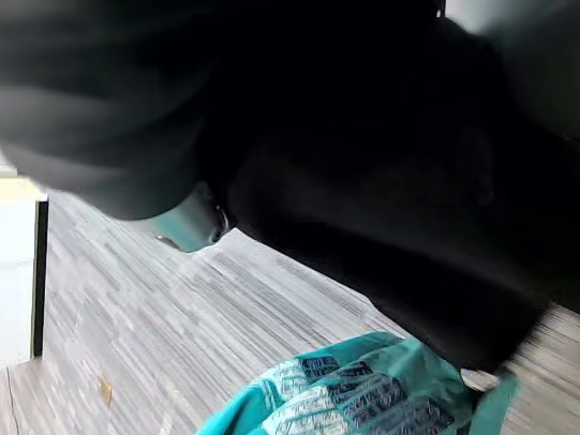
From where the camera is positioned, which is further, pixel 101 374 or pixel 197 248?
pixel 101 374

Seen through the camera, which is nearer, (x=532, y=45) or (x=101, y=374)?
(x=532, y=45)

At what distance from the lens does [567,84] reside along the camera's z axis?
132mm

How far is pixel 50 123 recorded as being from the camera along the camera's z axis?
5.2cm

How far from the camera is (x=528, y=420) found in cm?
55.2

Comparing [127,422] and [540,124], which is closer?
[540,124]

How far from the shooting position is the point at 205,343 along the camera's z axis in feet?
3.033

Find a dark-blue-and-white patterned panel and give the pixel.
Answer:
(361, 408)

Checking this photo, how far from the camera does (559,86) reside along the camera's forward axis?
134 mm

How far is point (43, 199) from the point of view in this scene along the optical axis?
146.2 cm

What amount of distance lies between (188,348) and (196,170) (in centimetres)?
99.9

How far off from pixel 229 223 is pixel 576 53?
152 millimetres

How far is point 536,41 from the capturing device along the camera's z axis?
13.7cm

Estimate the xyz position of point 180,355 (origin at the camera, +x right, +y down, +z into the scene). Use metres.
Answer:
(-0.327, 0.411, 0.959)

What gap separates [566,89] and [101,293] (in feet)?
4.556

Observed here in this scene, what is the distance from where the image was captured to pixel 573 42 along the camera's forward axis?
5.12 inches

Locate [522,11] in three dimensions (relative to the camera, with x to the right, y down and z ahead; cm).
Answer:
(10.0, -8.8, 14.0)

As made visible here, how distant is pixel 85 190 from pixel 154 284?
1.042 metres
